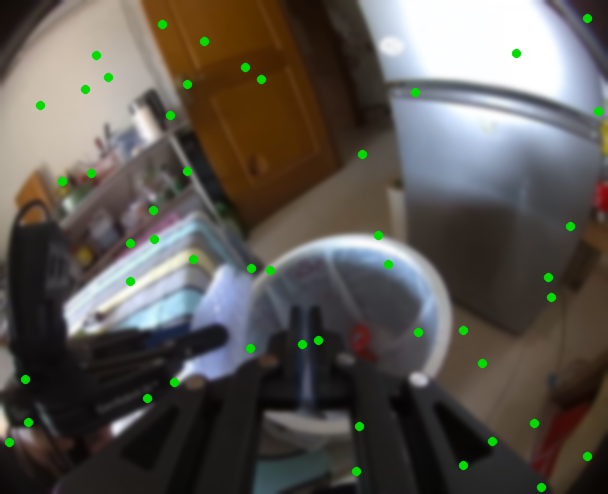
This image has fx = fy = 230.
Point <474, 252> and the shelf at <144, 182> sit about 1.407 meters from each other.
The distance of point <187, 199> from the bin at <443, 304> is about 1.434 meters.
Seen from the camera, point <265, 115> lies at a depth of 1.134 meters.
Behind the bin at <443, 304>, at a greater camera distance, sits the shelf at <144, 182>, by 0.794 meters.
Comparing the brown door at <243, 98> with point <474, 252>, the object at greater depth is the brown door at <243, 98>.
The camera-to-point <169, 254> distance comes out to 0.367 meters.
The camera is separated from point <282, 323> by 0.328 meters.
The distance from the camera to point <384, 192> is 1.240 meters.
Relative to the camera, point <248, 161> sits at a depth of 1.201 meters.
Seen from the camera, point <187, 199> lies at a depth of 1.286 meters.
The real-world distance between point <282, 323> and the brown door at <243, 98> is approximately 1.196 meters.
